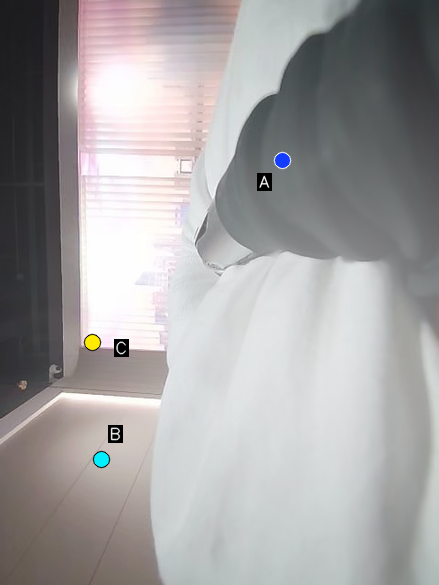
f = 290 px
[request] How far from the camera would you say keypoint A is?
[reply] about 0.08 meters
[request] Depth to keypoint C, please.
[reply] about 1.77 meters
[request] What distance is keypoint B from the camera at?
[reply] about 1.28 meters
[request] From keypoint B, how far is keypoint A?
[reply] about 1.53 meters
